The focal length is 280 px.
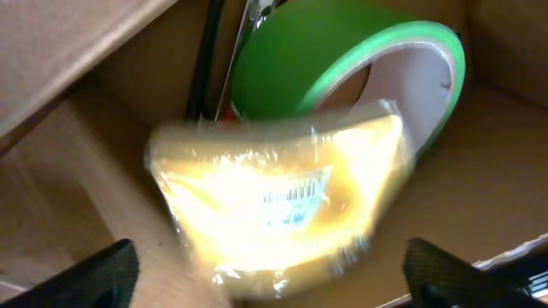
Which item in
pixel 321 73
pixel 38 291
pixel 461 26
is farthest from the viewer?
pixel 461 26

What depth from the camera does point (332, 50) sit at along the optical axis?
3.37 inches

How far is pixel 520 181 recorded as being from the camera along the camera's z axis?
12.1 cm

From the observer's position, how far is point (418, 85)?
13.0 centimetres

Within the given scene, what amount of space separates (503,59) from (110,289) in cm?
19.6

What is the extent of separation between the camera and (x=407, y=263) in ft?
0.310

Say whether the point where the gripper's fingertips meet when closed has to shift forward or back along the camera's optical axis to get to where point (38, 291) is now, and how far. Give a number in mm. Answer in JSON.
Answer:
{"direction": "back", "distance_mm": 34}

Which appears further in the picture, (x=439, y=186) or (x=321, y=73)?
(x=439, y=186)

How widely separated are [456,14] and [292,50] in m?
0.113

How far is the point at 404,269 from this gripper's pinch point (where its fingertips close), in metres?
0.047

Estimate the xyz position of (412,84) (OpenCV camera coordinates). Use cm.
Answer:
(6.7, -3.4, 13.4)

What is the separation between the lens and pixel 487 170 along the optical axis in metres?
0.132

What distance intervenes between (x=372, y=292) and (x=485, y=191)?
0.070 meters

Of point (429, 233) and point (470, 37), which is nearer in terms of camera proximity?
point (429, 233)

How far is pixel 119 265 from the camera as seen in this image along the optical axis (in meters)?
0.083

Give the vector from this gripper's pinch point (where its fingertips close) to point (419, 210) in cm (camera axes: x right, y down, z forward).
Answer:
(7.2, -0.7, 4.1)

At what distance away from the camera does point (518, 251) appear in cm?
10.7

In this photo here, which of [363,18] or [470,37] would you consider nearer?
[363,18]

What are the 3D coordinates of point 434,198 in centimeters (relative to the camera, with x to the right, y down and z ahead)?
(7.9, 2.2, 13.6)

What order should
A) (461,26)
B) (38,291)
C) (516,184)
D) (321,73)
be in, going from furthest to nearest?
(461,26) → (516,184) → (321,73) → (38,291)

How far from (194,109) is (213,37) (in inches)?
1.47

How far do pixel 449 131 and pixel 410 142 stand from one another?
38 millimetres

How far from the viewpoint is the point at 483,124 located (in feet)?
0.489

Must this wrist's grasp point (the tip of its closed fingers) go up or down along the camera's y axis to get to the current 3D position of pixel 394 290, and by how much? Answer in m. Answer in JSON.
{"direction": "down", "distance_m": 0.025}

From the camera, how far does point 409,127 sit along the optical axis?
139 millimetres

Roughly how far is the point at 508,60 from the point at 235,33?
0.137 m

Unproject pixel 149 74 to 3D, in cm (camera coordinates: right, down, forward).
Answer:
(-6.3, -4.0, 13.8)
